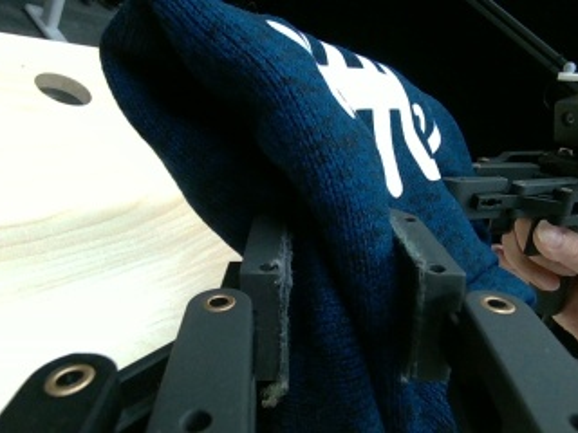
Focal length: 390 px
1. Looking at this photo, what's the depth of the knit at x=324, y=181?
8.3 cm.
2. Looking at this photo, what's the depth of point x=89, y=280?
27.3 cm.
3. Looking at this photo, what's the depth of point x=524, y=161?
27.8 cm.
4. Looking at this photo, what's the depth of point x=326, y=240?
8.7 cm.
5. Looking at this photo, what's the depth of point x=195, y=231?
36.2 cm.
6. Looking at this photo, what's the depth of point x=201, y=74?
8.7 cm.
